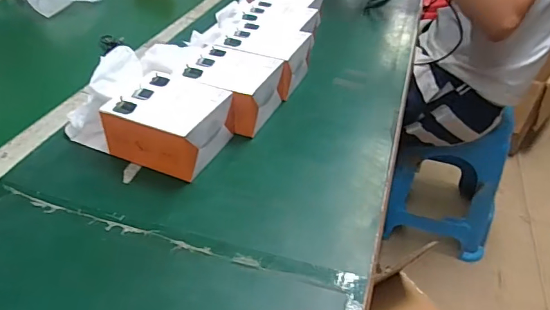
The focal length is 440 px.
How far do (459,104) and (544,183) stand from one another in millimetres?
1044

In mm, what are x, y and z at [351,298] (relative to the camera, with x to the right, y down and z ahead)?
(62, 117, 362)

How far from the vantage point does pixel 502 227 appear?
1483 millimetres

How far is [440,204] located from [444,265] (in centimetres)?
32.6

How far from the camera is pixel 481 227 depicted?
136.2cm

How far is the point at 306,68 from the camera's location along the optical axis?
0.658 m

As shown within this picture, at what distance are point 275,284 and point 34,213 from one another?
24.8cm

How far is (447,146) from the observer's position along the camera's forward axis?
47.21 inches

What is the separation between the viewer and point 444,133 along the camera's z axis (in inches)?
45.14

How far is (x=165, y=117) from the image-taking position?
452 mm

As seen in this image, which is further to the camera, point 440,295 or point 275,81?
point 440,295

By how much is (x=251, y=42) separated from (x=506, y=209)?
132.6 cm

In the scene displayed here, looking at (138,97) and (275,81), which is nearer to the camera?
(138,97)

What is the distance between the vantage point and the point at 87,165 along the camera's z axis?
492 mm

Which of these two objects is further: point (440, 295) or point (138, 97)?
point (440, 295)

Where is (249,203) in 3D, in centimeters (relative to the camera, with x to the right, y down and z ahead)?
(-2.6, 4.9, 44.5)

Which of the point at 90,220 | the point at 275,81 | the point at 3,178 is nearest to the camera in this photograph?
the point at 90,220

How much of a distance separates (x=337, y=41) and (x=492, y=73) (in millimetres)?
437

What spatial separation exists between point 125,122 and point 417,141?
0.944m

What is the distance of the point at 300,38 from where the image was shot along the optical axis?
24.68 inches

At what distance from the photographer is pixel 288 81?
599mm

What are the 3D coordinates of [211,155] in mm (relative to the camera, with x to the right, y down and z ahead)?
(-73, 0, 497)

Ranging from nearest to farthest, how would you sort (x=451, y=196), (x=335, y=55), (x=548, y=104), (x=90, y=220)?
(x=90, y=220) → (x=335, y=55) → (x=451, y=196) → (x=548, y=104)
